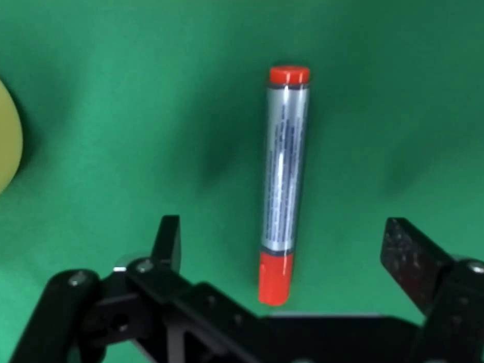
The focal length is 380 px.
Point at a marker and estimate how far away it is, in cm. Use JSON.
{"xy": [287, 90], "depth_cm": 16.5}
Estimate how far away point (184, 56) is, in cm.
17.3
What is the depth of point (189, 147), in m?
0.19
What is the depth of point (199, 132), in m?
0.19
